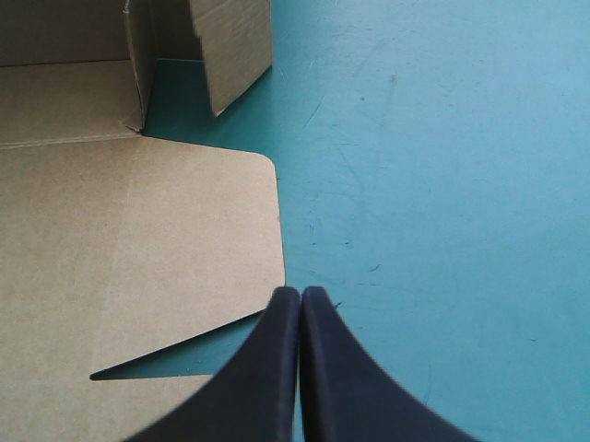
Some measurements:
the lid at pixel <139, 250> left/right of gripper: left
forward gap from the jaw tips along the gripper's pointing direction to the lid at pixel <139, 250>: 5.7 inches
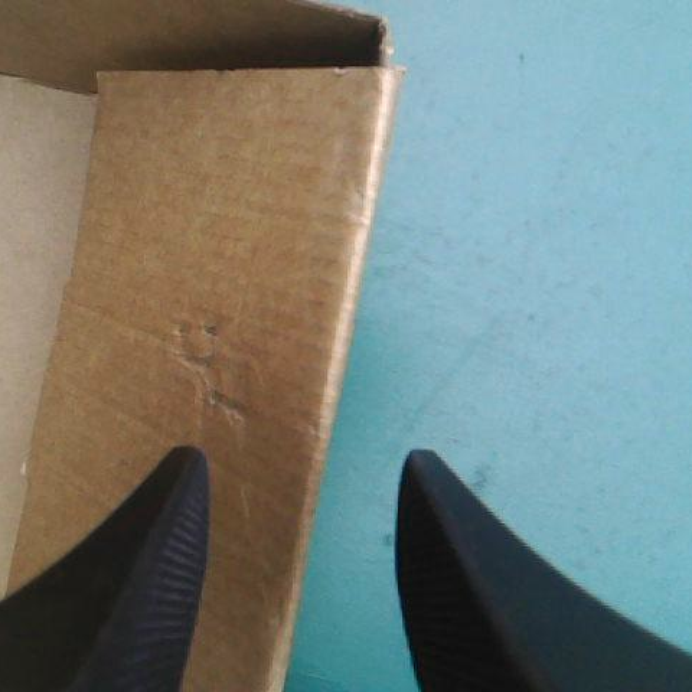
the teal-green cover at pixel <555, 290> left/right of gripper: right
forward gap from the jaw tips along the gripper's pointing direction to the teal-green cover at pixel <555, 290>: 4.8 inches
